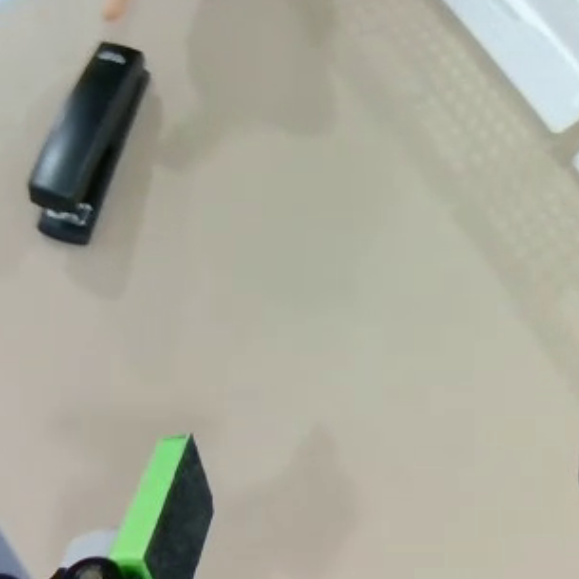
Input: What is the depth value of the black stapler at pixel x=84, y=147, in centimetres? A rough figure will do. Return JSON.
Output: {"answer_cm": 36}
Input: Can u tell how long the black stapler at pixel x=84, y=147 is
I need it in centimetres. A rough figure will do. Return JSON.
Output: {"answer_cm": 12}
